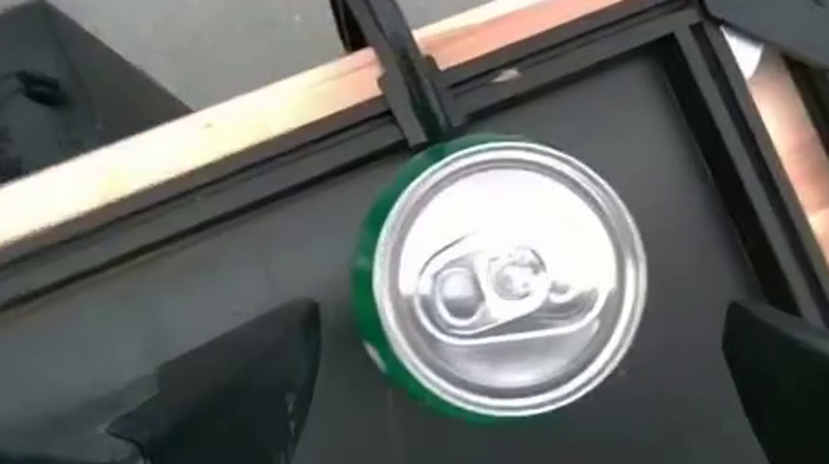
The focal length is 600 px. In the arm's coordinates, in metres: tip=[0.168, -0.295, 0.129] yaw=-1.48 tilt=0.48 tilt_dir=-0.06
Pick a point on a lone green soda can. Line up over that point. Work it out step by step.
Lone green soda can: at (503, 281)
Going straight down, the gripper lands at: (517, 325)
Offset right in the image ~ -0.002 m
Offset up in the image ~ 0.008 m
Image right, in the arm's axes = (cos(yaw), sin(yaw)) = (cos(-1.48), sin(-1.48)) = (0.091, -0.996)
Image up, in the arm's axes = (-sin(yaw), cos(yaw)) = (0.996, 0.091)
Move = offset right * image right + offset up * image up = -0.002 * (0.091, -0.996) + 0.008 * (0.996, 0.091) = (0.008, 0.003) m
New position = tip + move = (0.168, -0.295) + (0.008, 0.003) = (0.176, -0.292) m
Length of the move = sqrt(0.008**2 + 0.003**2) = 0.009 m
Lined up already (within 0.02 m)? 0.009 < 0.02, so yes
